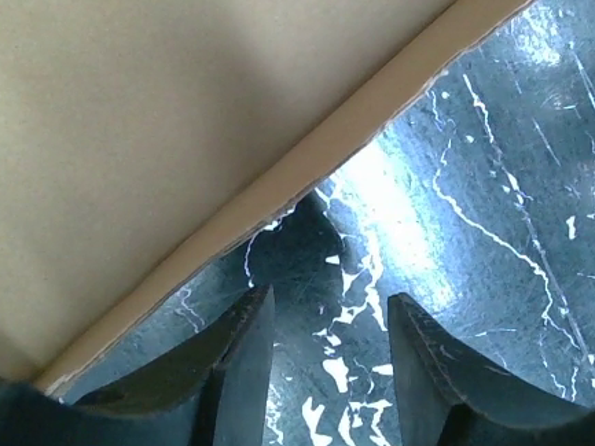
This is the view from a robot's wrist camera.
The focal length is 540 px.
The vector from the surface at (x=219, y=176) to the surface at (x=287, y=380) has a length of 7.6 cm.
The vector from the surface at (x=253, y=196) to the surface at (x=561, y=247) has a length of 11.4 cm.
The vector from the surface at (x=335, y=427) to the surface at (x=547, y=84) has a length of 14.3 cm.
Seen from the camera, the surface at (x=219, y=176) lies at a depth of 17.3 cm.
